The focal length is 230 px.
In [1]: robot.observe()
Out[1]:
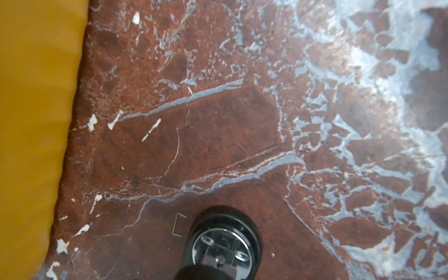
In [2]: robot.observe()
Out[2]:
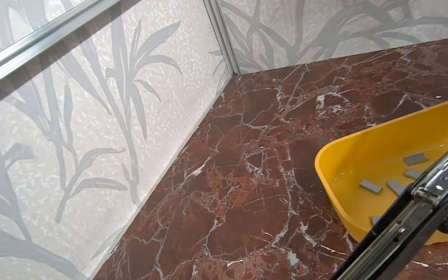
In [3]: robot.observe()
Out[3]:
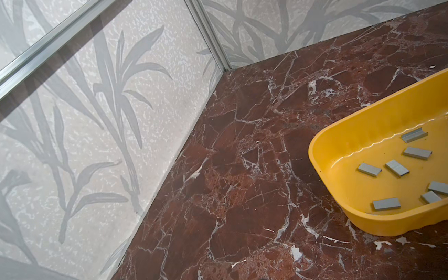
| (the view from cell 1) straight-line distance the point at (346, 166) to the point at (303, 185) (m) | 0.018 |
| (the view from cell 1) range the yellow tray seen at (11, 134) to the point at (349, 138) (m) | 0.135 |
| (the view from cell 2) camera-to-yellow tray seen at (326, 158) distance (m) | 0.407 |
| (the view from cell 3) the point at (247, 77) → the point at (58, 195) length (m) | 0.607 |
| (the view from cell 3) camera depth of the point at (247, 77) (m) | 0.771 |
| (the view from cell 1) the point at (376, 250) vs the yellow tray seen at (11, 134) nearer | yellow tray seen at (11, 134) |
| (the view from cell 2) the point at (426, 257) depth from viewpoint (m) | 0.311 |
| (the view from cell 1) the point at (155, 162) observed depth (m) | 0.118 |
